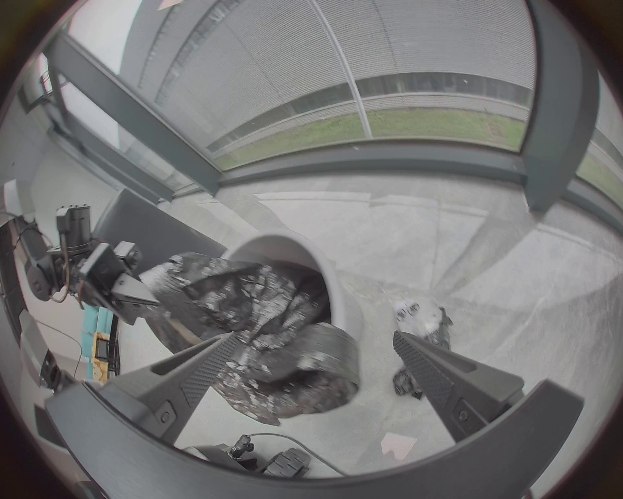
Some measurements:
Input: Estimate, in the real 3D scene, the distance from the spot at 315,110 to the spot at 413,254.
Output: Close to 50.4 cm.
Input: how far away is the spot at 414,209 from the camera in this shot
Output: 38.1 cm.
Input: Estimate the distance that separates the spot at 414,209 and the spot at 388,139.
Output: Straight line: 24.4 cm.
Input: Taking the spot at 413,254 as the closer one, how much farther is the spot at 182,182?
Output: Depth difference is 101.8 cm.
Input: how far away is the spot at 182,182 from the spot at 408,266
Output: approx 196.3 cm
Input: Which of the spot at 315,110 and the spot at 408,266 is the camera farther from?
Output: The spot at 315,110 is further away.
